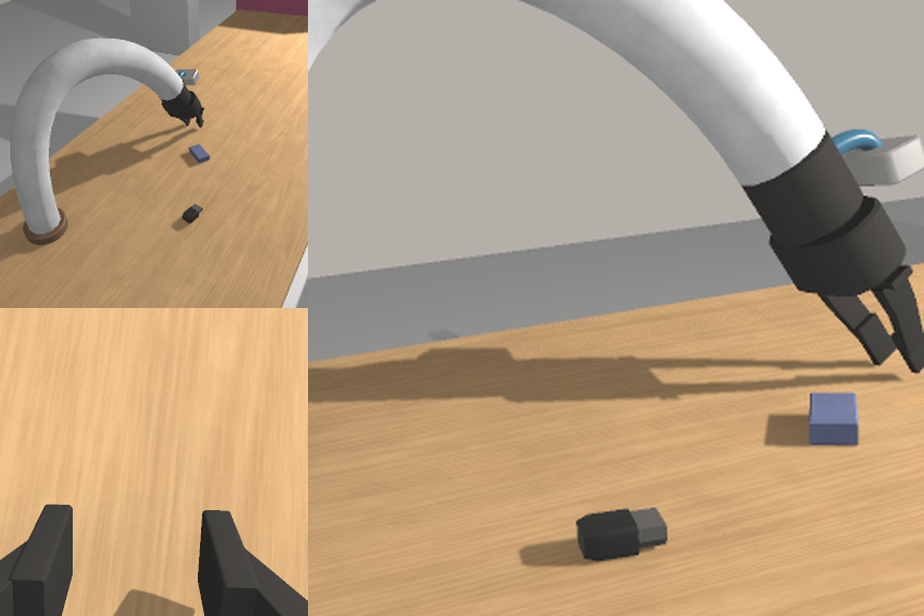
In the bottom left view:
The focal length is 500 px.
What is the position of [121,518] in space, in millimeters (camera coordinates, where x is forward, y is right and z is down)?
(138, -9, 15)

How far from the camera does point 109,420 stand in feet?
0.471

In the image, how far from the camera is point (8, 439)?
0.453 ft

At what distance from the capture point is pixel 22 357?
144 millimetres

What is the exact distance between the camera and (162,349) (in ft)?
0.495

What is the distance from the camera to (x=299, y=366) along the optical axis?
6.17 inches

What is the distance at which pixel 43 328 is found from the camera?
0.481ft

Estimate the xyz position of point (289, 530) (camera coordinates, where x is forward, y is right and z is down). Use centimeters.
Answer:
(14.5, 3.9, 2.0)

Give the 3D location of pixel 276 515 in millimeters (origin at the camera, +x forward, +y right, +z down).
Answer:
(145, 35, 15)

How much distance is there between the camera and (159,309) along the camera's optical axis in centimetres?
15.4

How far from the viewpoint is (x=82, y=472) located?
0.139m

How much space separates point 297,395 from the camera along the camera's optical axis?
0.155m
